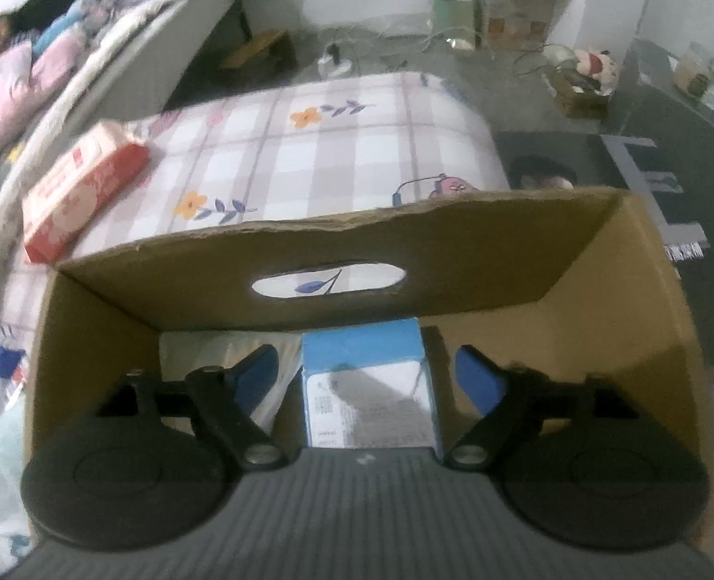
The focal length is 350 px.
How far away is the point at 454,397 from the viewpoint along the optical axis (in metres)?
0.20

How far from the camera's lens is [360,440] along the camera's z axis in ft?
0.57

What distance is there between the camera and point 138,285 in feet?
0.52

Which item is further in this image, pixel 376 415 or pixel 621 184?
pixel 621 184

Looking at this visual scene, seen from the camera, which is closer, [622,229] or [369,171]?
[622,229]

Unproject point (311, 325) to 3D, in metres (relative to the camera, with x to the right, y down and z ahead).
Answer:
(-0.028, 0.022, 0.215)

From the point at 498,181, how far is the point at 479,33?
49.93 inches

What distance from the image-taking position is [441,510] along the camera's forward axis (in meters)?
0.05

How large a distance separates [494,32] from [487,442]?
1.53m

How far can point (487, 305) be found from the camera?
206mm

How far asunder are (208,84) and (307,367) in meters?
1.24

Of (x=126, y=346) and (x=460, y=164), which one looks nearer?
(x=126, y=346)

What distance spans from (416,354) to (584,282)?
100 millimetres

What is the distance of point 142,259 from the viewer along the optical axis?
0.14 m

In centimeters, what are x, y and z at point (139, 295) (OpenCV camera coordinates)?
(-12.1, 0.5, 16.9)

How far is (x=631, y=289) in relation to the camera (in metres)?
0.12

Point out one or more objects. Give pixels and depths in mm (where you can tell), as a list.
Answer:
- paler packet (210, 353): 208 mm
- brown carton (341, 268)
- blue-and-white pack (368, 391): 184 mm

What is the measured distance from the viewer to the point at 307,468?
0.06m
